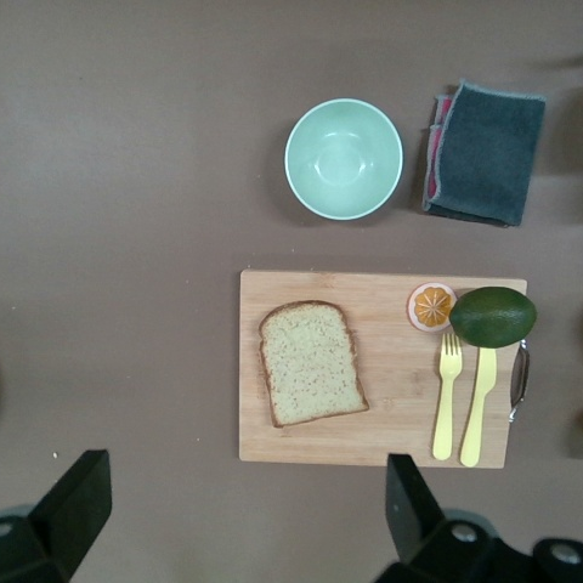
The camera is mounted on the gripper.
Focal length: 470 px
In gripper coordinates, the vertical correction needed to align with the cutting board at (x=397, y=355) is 2.3 in down.
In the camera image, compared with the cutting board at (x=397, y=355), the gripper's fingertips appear lower.
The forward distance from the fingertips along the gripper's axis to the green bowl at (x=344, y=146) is 14.5 in.
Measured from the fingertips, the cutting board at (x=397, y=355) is 16.4 in away.
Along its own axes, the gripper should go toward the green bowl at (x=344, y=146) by 3.2 in right and 7.0 in up.
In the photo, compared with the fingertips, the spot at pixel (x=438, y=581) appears lower.
